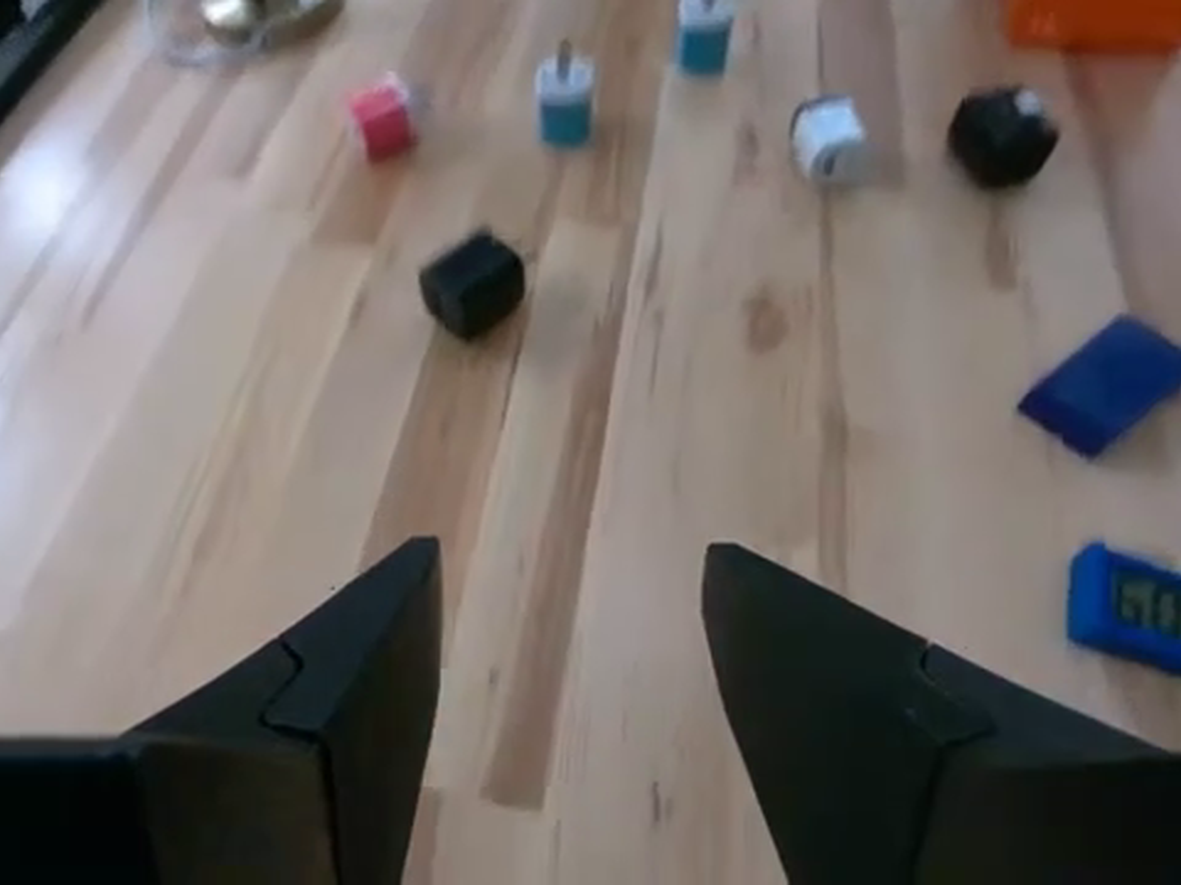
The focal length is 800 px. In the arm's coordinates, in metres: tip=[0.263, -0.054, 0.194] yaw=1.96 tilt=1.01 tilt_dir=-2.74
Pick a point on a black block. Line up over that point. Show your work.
Black block: at (473, 281)
Going straight down, the gripper lands at: (539, 859)
Offset right in the image ≈ -0.025 m
Offset up in the image ≈ 0.222 m
Image right, in the arm's axes = (cos(yaw), sin(yaw)) = (cos(1.96), sin(1.96)) = (-0.379, 0.925)
Image up, in the arm's axes = (-sin(yaw), cos(yaw)) = (-0.925, -0.379)
Move = offset right × image right + offset up × image up = -0.025 × (-0.379, 0.925) + 0.222 × (-0.925, -0.379) = (-0.196, -0.107) m
Target = tip + move = (0.263, -0.054) + (-0.196, -0.107) = (0.067, -0.161) m
Length of the move = √((-0.196)² + (-0.107)²) = 0.223 m
Lined up before moving (within 0.02 m)? 0.223 ≥ 0.02, so no
